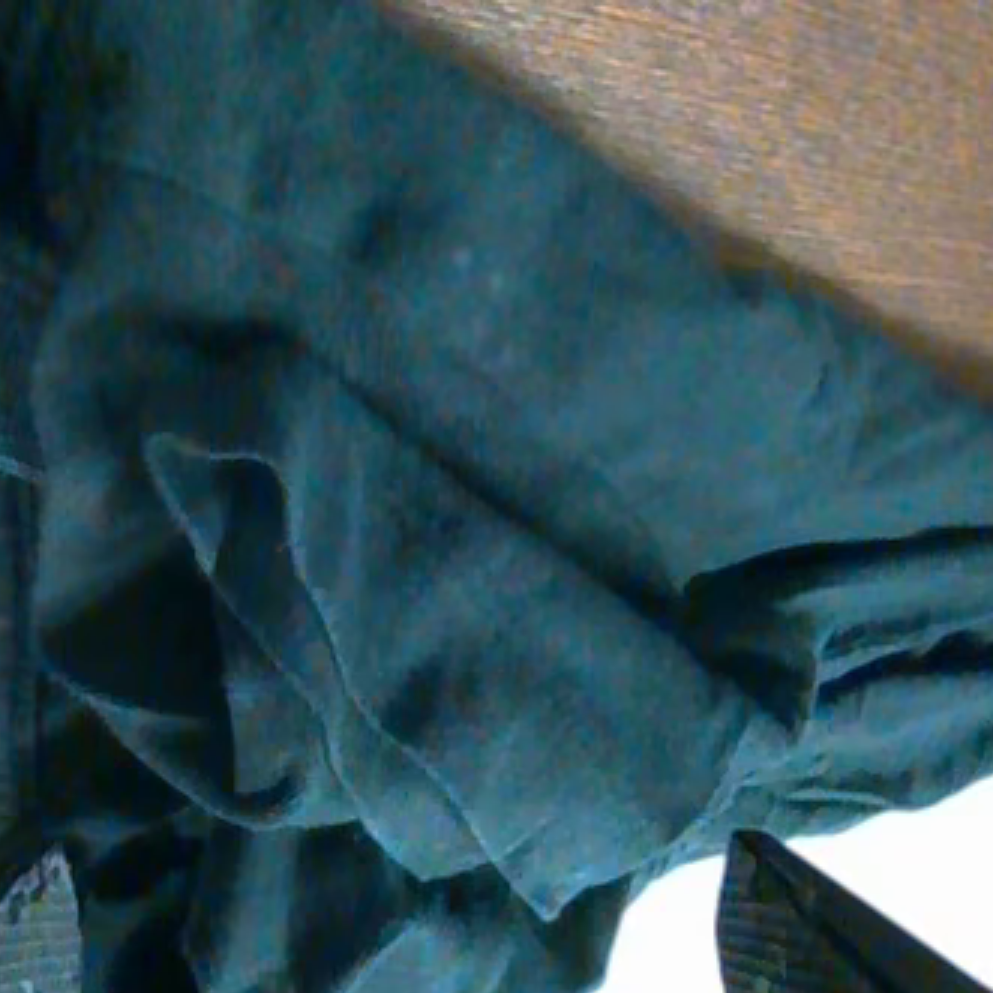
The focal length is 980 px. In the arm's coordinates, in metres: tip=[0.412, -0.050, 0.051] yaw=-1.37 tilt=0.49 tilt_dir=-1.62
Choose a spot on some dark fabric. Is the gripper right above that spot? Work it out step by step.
Dark fabric: at (418, 556)
Going straight down, the gripper lands at: (279, 693)
Error right in the picture ≈ 0.024 m
Error up in the picture ≈ 0.007 m
Picture right, in the arm's axes = (cos(yaw), sin(yaw)) = (cos(-1.37), sin(-1.37)) = (0.199, -0.980)
Picture up, in the arm's axes = (-sin(yaw), cos(yaw)) = (0.980, 0.199)
Move = error right × picture right + error up × picture up = 0.024 × (0.199, -0.980) + 0.007 × (0.980, 0.199) = (0.012, -0.022) m
New position = tip + move = (0.412, -0.050) + (0.012, -0.022) = (0.424, -0.072) m
Length of the move = √(0.012² + (-0.022)²) = 0.025 m
Lined up (within 0.02 m)? 0.025 ≥ 0.02, so no
